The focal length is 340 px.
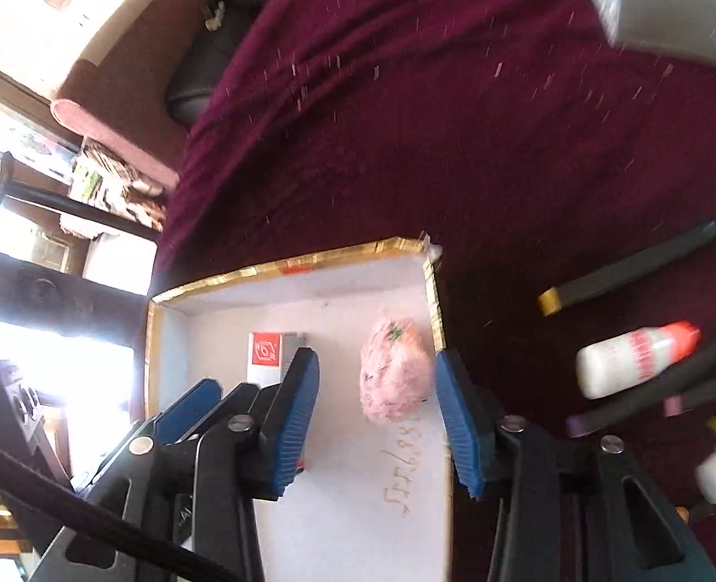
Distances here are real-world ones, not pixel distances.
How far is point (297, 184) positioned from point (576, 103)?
219 millimetres

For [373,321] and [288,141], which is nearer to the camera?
[373,321]

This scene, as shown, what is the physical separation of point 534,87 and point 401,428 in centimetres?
24.4

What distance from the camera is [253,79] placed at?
329 millimetres

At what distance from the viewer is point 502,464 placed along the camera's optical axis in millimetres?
67

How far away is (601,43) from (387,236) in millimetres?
240

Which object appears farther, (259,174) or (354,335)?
(259,174)

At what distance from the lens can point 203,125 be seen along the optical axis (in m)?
0.337

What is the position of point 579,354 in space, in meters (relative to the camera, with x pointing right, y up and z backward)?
(0.117, -0.035, -0.153)

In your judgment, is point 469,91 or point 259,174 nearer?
point 469,91

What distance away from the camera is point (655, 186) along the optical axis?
5.67 inches

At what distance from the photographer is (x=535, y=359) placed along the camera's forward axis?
16.4 centimetres

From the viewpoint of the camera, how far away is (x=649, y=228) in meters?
0.144

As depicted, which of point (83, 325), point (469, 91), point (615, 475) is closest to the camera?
point (615, 475)

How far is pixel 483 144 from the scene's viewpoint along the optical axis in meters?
0.200

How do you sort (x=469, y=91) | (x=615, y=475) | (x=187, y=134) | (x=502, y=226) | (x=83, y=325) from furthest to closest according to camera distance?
(x=187, y=134), (x=83, y=325), (x=469, y=91), (x=502, y=226), (x=615, y=475)

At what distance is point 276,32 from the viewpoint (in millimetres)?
345

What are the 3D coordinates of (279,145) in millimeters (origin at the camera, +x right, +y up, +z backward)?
(-69, 124, -272)

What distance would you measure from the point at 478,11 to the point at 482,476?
1.110 feet

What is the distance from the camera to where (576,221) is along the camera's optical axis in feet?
0.544

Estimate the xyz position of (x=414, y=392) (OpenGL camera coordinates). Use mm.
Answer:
(25, -46, -152)

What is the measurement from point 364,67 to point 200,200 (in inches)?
7.82

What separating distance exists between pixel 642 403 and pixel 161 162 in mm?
1384
